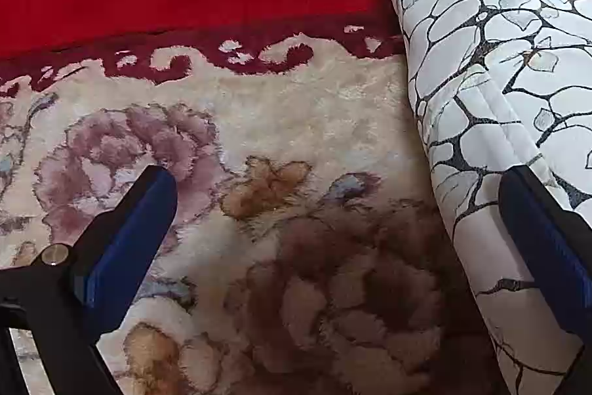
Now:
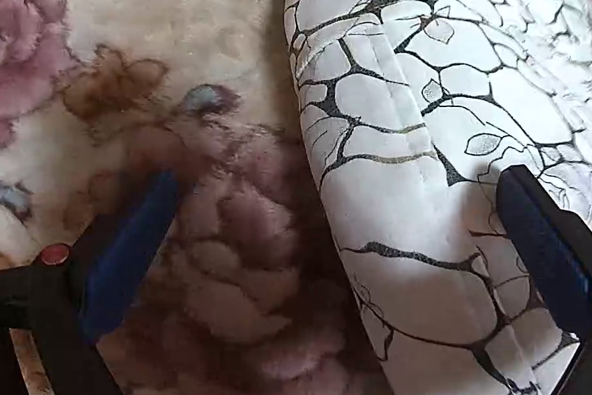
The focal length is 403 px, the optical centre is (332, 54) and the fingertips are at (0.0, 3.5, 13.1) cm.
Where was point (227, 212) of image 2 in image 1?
[372, 283]
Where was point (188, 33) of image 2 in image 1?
[327, 132]
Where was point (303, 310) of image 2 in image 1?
[444, 366]
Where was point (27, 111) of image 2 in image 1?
[189, 220]
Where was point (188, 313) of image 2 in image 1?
[334, 377]
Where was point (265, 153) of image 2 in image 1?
[407, 224]
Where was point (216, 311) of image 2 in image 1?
[359, 373]
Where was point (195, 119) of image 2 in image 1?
[340, 205]
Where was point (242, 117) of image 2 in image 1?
[383, 196]
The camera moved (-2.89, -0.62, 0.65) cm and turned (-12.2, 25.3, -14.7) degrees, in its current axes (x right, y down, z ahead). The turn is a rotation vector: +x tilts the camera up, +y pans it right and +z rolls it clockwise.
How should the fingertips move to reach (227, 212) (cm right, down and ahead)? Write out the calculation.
Match in image 1: (372, 283)
Lens distortion: too large to triangulate
Depth ≈ 14.2 cm
Right of the camera ≈ -4.0 cm
Down from the camera ≈ 6.0 cm
Offset = (right, down, depth) - fingertips = (-4.0, 6.0, 14.2) - (0.0, 3.5, 13.1) = (-4.0, 2.5, 1.1) cm
Between the fingers? no
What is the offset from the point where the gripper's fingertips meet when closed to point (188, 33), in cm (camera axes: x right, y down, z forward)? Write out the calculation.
Match in image 1: (327, 132)
Lens distortion: too large to triangulate
Depth ≈ 19.3 cm
Right of the camera ≈ -7.2 cm
Down from the camera ≈ -1.1 cm
Offset = (right, down, depth) - fingertips = (-7.2, -1.1, 19.3) - (0.0, 3.5, 13.1) = (-7.2, -4.6, 6.2) cm
Between the fingers? no
